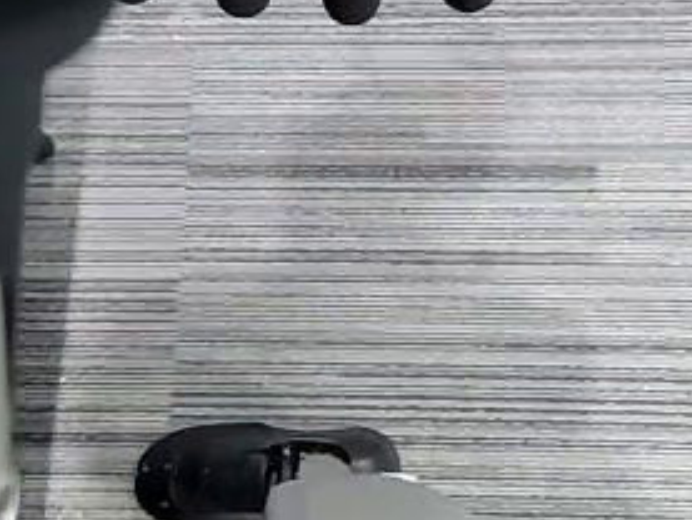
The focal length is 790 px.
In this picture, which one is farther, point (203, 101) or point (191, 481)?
point (203, 101)

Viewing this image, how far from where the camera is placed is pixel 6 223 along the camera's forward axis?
0.236ft

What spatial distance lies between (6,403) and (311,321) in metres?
0.511

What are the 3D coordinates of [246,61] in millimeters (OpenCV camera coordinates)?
(-82, -163, 624)

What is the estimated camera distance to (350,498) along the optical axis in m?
0.354

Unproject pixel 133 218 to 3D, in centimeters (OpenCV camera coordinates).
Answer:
(-16.7, -3.3, 60.8)

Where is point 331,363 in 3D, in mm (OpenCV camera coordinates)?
(-12, 74, 589)

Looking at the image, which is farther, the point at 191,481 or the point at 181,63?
the point at 181,63

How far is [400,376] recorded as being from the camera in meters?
0.587

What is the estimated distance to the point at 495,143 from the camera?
61.1 centimetres

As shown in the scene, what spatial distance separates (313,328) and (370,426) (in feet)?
0.261

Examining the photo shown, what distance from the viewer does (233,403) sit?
0.587 m

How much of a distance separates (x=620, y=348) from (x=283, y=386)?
0.803ft

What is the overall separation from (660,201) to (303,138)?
27.4 cm

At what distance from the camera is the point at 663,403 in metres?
0.583

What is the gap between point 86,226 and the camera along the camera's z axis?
0.608m

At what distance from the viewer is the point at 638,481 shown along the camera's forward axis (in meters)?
0.577

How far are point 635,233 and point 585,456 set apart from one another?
6.46 inches

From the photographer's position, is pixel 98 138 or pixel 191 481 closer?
pixel 191 481

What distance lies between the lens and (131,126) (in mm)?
618

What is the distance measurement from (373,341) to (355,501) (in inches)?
9.69
